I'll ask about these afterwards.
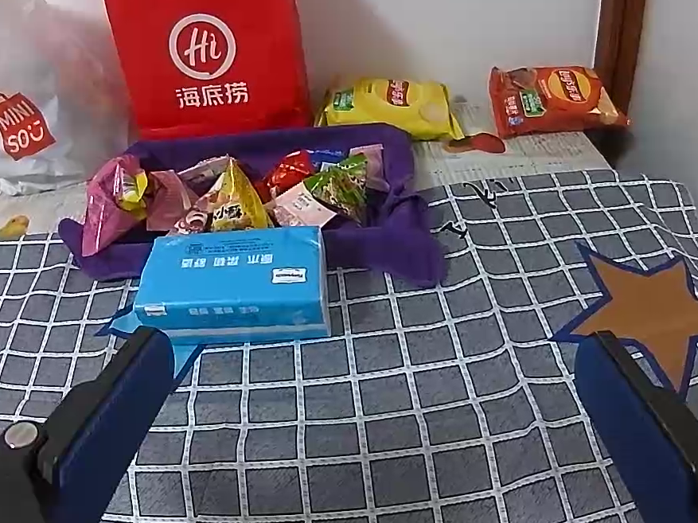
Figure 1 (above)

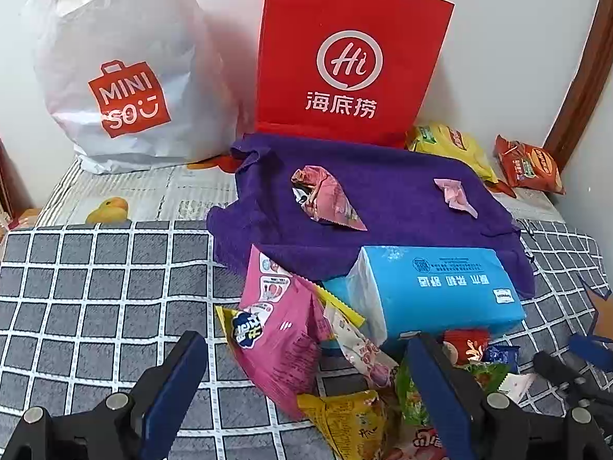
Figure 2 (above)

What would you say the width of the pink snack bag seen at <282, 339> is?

6.8 cm.

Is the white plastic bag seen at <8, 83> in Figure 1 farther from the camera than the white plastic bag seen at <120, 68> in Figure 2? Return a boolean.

True

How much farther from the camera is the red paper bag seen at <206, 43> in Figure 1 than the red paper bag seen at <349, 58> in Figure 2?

19.2 cm.

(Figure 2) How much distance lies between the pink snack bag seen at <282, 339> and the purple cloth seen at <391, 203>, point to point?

26.4 cm.

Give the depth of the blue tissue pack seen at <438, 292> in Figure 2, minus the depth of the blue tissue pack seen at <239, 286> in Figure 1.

-12.0 cm.

